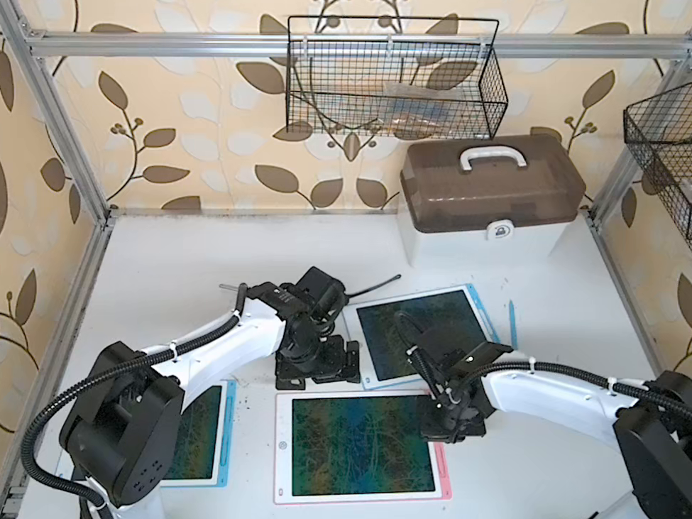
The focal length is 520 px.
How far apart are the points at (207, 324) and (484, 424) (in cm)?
48.0
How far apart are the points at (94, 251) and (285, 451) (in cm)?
67.8
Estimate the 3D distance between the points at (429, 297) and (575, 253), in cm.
35.0
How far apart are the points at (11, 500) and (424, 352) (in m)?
0.712
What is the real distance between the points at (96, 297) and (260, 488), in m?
0.539
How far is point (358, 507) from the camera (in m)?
0.832
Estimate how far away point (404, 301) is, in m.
1.073
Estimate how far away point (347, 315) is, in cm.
104.9
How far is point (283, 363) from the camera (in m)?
0.819
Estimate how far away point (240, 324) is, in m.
0.590
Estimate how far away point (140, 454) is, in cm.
46.5
